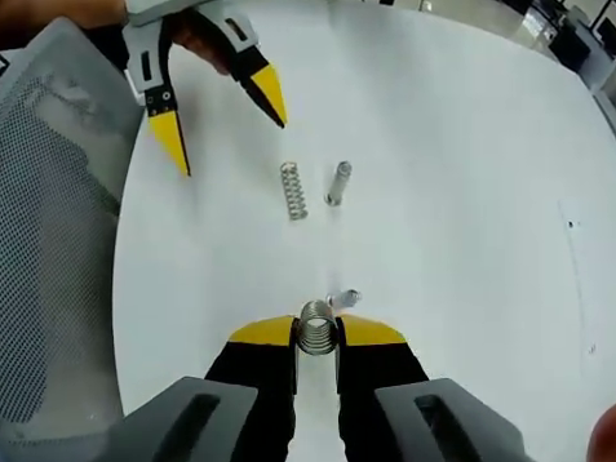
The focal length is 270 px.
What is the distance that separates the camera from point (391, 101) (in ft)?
0.985

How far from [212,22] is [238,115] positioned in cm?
12.4

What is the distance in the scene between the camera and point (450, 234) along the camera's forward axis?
250 mm

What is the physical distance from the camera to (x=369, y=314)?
0.725 feet

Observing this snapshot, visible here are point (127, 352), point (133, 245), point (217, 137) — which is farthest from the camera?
point (217, 137)

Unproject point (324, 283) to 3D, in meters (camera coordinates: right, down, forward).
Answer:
(0.014, 0.044, 0.227)

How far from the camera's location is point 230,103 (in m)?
0.280

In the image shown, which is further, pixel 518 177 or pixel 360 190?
pixel 518 177

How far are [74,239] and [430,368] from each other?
1.176ft

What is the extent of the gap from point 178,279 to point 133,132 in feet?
0.650

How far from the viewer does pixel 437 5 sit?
1.846 metres

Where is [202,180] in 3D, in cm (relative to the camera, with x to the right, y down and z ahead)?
(-10.2, -4.8, 24.7)

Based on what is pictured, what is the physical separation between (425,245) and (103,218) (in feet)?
1.109

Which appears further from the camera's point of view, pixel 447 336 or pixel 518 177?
pixel 518 177

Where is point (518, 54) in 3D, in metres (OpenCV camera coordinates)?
(0.511, -0.401, 0.405)

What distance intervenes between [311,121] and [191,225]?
164 millimetres

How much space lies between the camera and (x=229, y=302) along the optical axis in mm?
215

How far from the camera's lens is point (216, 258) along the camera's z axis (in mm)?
226

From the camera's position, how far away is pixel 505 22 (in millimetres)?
2093

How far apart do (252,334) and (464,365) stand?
223mm

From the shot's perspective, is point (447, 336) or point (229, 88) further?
point (229, 88)

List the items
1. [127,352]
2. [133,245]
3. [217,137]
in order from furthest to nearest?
1. [217,137]
2. [133,245]
3. [127,352]

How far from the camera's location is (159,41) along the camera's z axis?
5.67 inches
